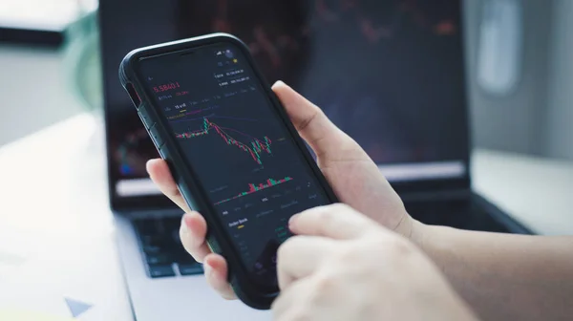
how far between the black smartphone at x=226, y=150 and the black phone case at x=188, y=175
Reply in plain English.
The distance separating the black smartphone at x=226, y=150 and the black phone case at x=188, y=175 is roughly 1.1 inches.
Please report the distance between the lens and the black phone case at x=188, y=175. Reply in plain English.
The black phone case at x=188, y=175 appears at a camera distance of 18.8 inches.
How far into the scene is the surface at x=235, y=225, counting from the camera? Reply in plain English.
The z-distance from the camera to the surface at x=235, y=225 is 18.5 inches.
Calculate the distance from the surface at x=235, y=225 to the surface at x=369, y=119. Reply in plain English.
The 3D distance between the surface at x=235, y=225 and the surface at x=369, y=119 comes to 8.8 inches.
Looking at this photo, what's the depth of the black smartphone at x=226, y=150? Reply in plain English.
The distance between the lens and the black smartphone at x=226, y=150 is 19.5 inches.
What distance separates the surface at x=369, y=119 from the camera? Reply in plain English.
Measured from the camera, the surface at x=369, y=119 is 26.3 inches away.
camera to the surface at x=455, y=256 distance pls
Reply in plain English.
The estimated depth of the surface at x=455, y=256 from the camera is 19.9 inches.
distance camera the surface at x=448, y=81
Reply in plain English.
The camera sees the surface at x=448, y=81 at a depth of 26.7 inches.
